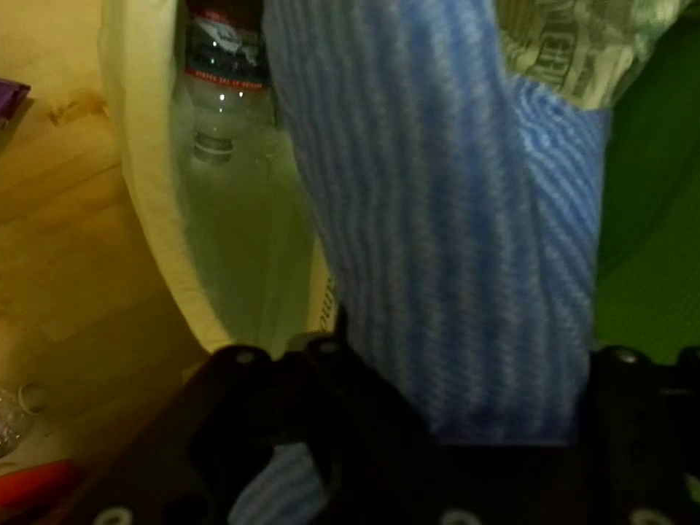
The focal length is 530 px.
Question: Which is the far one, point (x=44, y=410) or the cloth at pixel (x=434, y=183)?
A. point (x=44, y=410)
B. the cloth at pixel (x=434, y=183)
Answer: A.

